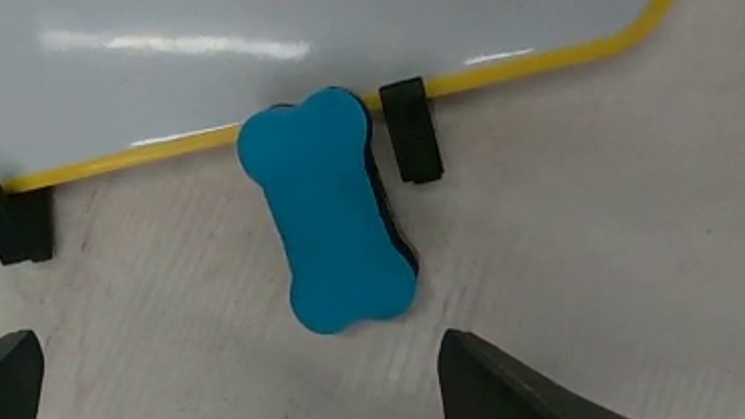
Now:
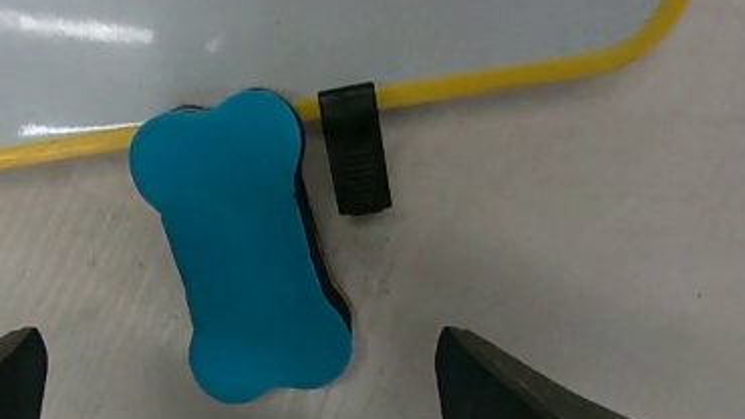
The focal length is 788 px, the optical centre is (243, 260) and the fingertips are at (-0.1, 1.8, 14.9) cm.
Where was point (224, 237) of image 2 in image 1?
[312, 204]
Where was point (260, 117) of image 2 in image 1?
[335, 109]
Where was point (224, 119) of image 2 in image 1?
[308, 112]
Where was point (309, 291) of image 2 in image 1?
[380, 242]
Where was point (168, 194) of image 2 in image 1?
[268, 173]
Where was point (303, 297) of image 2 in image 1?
[375, 247]
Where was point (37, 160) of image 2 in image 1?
[165, 155]
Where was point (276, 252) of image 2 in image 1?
[353, 213]
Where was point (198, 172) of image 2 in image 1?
[290, 154]
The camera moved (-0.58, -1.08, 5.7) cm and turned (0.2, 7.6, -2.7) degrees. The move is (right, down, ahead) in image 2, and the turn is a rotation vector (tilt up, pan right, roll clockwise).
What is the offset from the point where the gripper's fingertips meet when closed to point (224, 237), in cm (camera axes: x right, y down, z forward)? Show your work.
Same point in image 1: (312, 204)
Lens distortion: small
With the camera's turn undone = (312, 204) rotated by (-0.2, -7.6, 2.7) degrees = (210, 208)
Parallax in y = 208 - 237 = -29 px
Pixels from centre = 208 - 260 = -52 px
Depth = (focal length × move down - pixels from centre × move ahead) / parallax = (788 × (-1.08) - (-52) × 5.7) / (-29) = (-851.04 - (-296.4)) / (-29) = -554.64 / (-29) = 19.1 cm
Right of the camera = (x - centre x) × depth / focal length = (224 - 243) × 19.1 / 788 = -0.5 cm
Down from the camera = (y - centre y) × depth / focal length = (237 - 260) × 19.1 / 788 = -0.6 cm
From the fingertips = (right, down, depth) - fingertips = (-0.5, -0.6, 19.1) - (-0.1, 1.8, 14.9) = (-0.4, -2.4, 4.2) cm
Between the fingers? no
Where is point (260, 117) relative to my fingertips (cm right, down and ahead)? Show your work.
Same point in image 1: (335, 109)
Lens distortion: small
With the camera's turn undone = (335, 109) rotated by (-0.2, -7.6, 2.7) degrees = (237, 115)
Parallax in x = 237 - 260 = -23 px
Pixels from centre = 237 - 243 = -6 px
Depth = (focal length × move right - pixels from centre × move ahead) / parallax = (788 × (-0.58) - (-6) × 5.7) / (-23) = (-457.04 - (-34.2)) / (-23) = -422.84 / (-23) = 18.4 cm
Right of the camera = (x - centre x) × depth / focal length = (260 - 243) × 18.4 / 788 = 0.4 cm
Down from the camera = (y - centre y) × depth / focal length = (117 - 260) × 18.4 / 788 = -3.3 cm
From the fingertips = (right, down, depth) - fingertips = (0.4, -3.3, 18.4) - (-0.1, 1.8, 14.9) = (0.5, -5.1, 3.5) cm
Between the fingers? no
